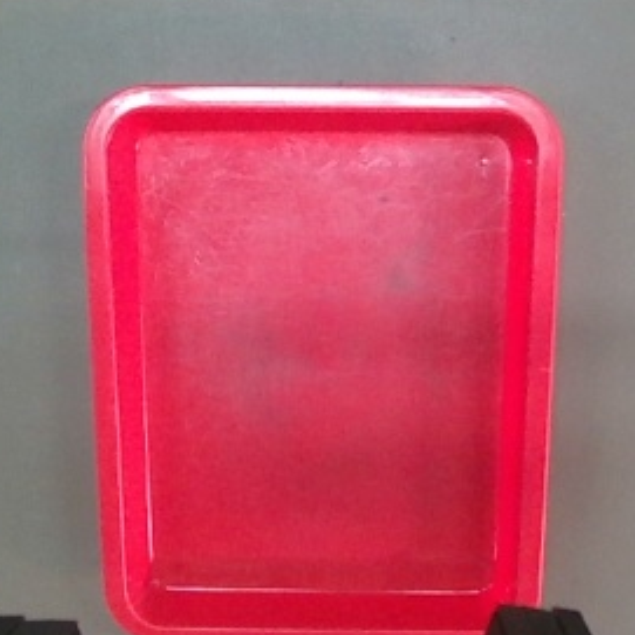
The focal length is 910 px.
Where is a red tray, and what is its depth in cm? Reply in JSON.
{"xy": [326, 263], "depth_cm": 54.0}
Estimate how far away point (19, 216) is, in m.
0.540
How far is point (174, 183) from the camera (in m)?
0.532
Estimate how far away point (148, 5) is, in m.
0.516
